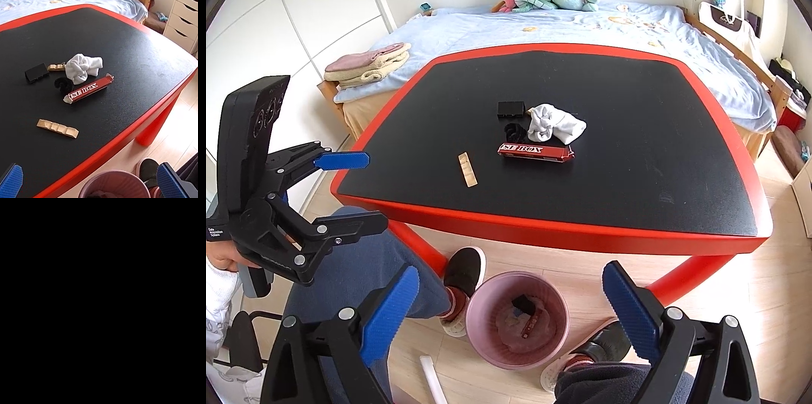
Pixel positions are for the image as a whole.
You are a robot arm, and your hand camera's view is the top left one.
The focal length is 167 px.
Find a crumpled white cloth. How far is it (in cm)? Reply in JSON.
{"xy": [83, 67], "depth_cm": 26.4}
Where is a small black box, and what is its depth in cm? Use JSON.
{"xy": [35, 73], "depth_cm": 27.7}
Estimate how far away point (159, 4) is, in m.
1.662
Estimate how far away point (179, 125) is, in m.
0.839
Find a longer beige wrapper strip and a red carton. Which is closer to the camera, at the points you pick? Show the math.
Longer beige wrapper strip: pixel (57, 128), depth ≈ 22.5 cm
Red carton: pixel (89, 91), depth ≈ 25.3 cm
Comparison: 22.5 < 25.3
Answer: longer beige wrapper strip
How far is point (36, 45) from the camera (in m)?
0.352
